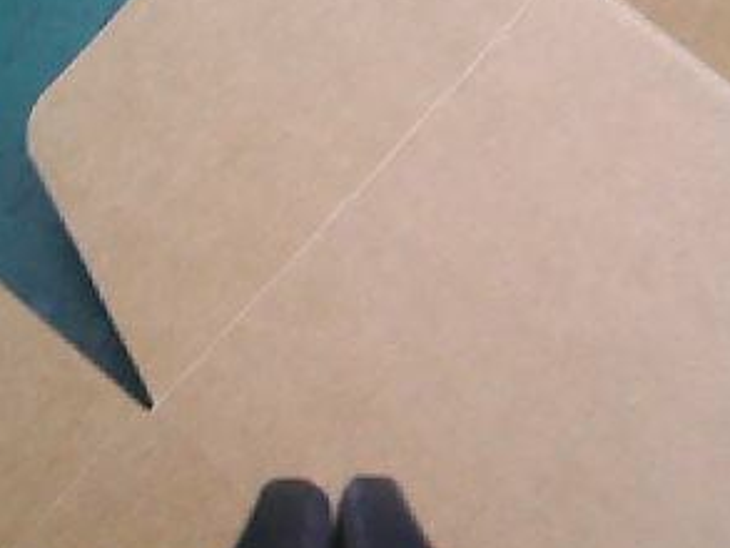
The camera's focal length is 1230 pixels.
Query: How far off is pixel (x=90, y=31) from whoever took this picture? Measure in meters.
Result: 0.453 meters
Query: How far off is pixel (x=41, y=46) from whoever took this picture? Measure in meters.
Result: 0.449 meters
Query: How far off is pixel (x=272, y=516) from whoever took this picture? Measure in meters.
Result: 0.108 meters
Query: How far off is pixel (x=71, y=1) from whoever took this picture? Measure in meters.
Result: 0.456 meters
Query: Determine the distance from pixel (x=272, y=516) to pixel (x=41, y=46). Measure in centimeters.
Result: 37.4 centimeters
